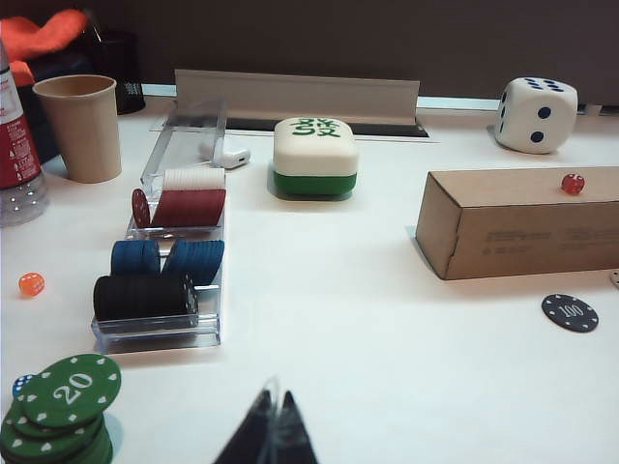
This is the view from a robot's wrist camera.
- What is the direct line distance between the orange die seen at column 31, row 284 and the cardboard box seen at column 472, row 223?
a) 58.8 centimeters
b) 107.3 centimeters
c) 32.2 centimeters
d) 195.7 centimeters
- c
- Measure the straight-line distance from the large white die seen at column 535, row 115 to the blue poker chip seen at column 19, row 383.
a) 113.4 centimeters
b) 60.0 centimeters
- b
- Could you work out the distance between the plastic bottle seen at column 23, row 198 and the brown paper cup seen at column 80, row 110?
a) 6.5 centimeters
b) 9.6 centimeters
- b
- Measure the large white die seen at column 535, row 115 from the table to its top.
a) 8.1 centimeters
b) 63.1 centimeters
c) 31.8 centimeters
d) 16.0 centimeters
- a
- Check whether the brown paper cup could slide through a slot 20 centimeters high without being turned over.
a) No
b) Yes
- b
